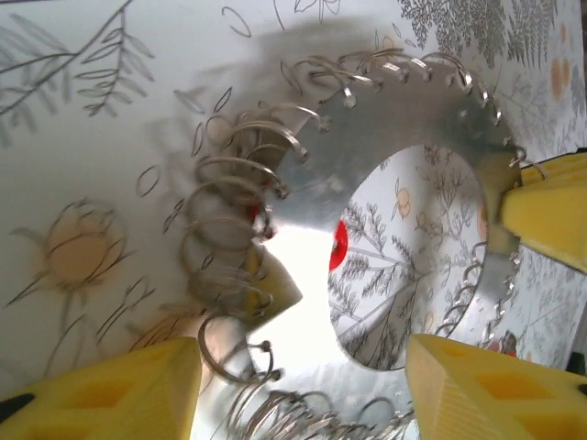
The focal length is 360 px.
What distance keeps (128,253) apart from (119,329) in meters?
0.019

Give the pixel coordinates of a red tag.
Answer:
[339, 246]

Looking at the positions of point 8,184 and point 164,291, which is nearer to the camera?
point 8,184

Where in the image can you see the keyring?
(394,120)

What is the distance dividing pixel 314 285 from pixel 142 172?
0.186 ft

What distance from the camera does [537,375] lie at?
0.067 m

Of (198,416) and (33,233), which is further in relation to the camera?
(198,416)

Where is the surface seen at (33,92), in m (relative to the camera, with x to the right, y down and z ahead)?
(-0.055, -0.027, 0.074)

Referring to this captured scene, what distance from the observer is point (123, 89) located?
8.6cm

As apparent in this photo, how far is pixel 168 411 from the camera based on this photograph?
7.3 centimetres

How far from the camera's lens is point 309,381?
0.380ft

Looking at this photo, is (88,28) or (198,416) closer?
(88,28)

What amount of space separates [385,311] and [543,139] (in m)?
0.276

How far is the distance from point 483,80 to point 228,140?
202 millimetres

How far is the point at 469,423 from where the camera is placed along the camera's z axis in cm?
6.1

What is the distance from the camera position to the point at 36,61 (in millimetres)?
75

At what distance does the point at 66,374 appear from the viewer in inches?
2.88

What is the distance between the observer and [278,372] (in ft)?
0.359

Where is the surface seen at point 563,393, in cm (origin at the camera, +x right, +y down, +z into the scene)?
(4.6, 3.0, 6.1)
